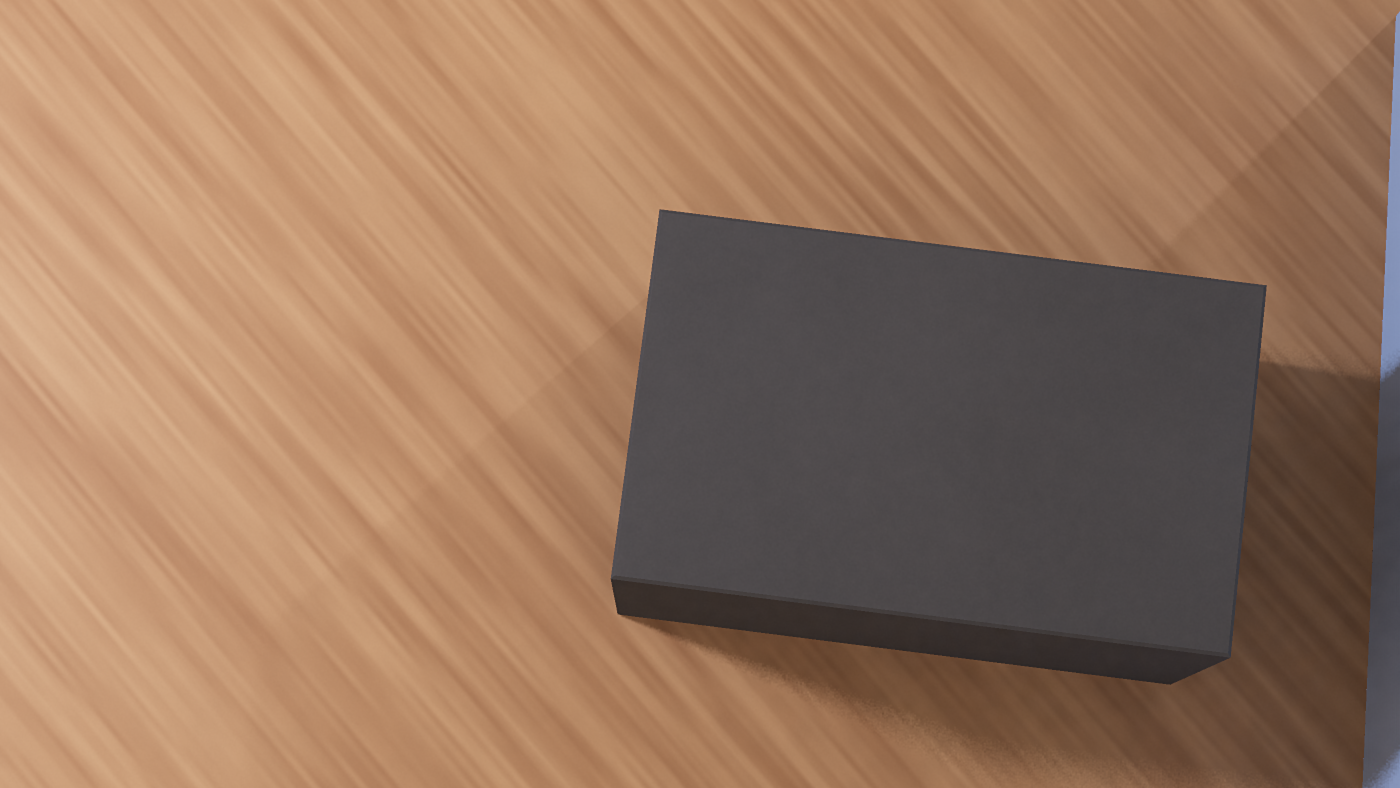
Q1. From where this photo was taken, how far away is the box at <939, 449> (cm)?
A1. 67.1 cm

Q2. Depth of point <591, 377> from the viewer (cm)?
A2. 75.8 cm

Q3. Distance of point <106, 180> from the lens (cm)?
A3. 76.5 cm

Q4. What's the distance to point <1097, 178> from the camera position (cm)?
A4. 76.8 cm

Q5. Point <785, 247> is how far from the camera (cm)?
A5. 67.8 cm

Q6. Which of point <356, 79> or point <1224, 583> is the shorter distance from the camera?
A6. point <1224, 583>

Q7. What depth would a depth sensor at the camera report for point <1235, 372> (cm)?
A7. 67.4 cm

